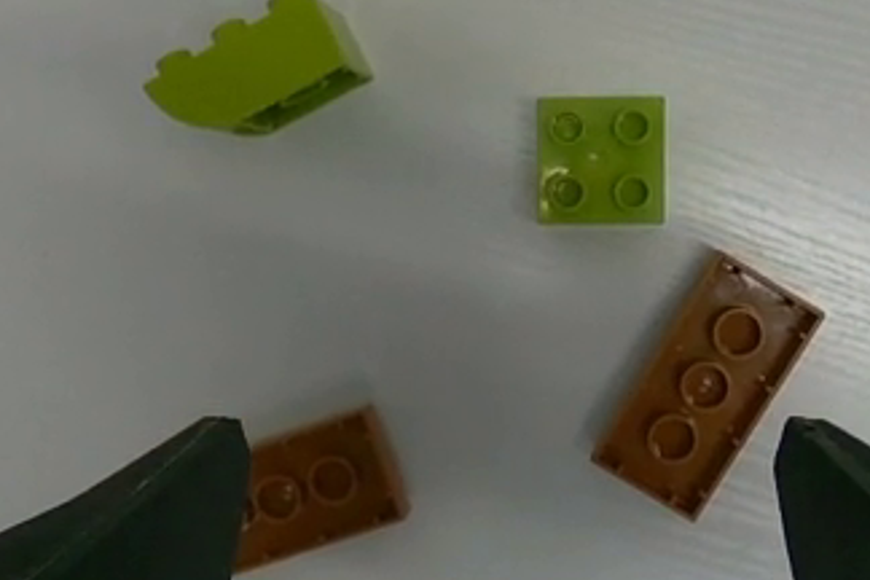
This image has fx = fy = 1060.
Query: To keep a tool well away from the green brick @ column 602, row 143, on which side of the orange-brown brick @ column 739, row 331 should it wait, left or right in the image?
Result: Right.
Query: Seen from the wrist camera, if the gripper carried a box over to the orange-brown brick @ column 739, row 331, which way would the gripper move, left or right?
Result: Right.
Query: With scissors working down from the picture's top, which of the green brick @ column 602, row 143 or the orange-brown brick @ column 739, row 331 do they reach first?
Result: The green brick.
